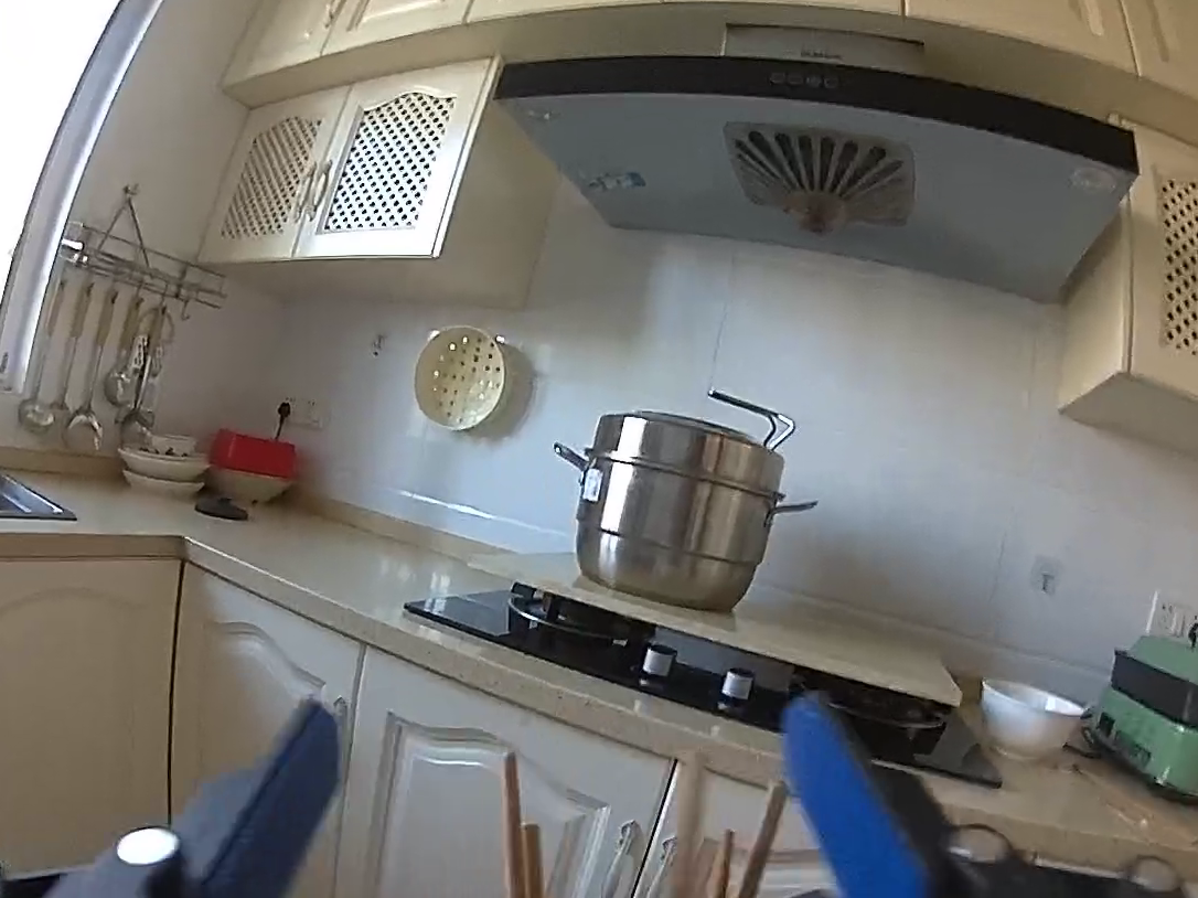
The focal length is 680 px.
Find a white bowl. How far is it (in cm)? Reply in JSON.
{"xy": [1028, 717], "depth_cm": 65.7}
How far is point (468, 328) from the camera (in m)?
1.390
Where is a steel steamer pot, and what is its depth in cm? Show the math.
Position in the image: (675, 509)
Edge pixels: (575, 531), (781, 490)
Apparent size = √((781 − 575)² + (531 − 490)²) = 210 px
Real size ≈ 29.2 cm
Depth = focal length × real size / apparent size = 680 × 29.2 / 210 = 94.6 cm
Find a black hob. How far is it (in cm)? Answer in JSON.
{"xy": [664, 661], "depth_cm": 77.3}
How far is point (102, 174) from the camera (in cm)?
108.2
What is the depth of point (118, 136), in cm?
108.0
